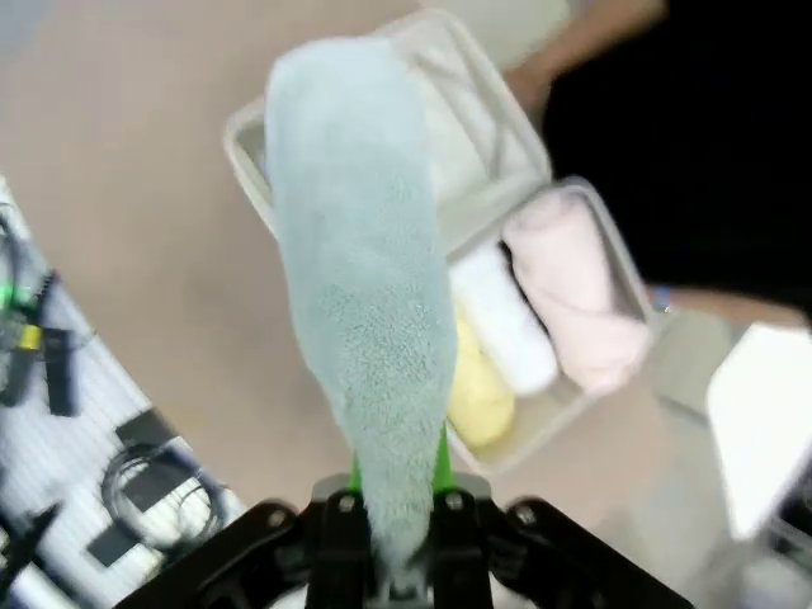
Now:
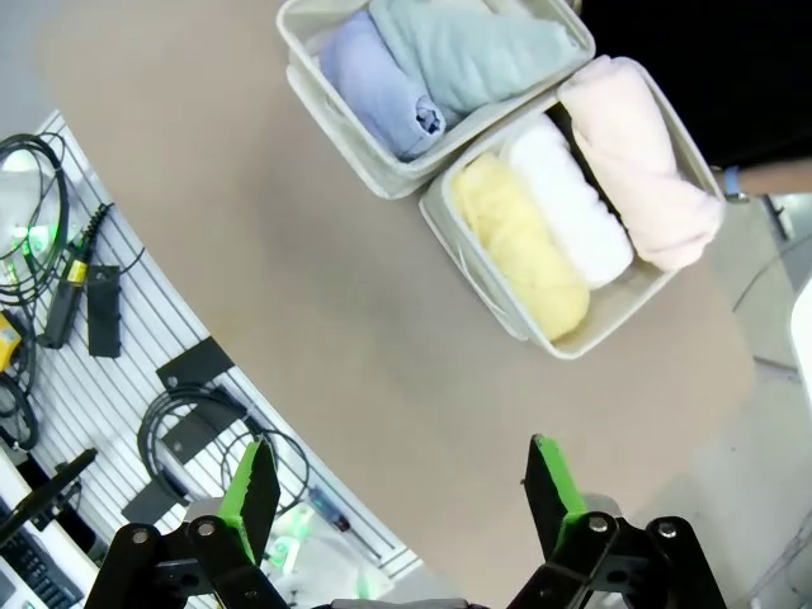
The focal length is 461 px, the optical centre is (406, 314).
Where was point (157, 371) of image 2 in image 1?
[116, 431]
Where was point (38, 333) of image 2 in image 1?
[1, 390]
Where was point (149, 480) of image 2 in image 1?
[111, 522]
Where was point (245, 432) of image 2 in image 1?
[198, 485]
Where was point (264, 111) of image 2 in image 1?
[213, 209]
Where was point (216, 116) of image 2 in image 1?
[165, 211]
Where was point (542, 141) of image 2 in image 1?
[483, 266]
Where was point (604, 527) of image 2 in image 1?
on the gripper
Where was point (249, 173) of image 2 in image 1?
[199, 274]
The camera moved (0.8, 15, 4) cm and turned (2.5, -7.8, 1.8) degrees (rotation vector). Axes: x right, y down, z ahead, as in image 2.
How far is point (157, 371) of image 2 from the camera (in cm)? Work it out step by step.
Match in image 1: (116, 431)
Lens distortion: too large to triangulate
Depth by eye ≈ 64.9 cm
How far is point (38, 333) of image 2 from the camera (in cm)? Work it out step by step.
Match in image 1: (1, 390)
Lens distortion: too large to triangulate
Depth by eye ≈ 61.5 cm
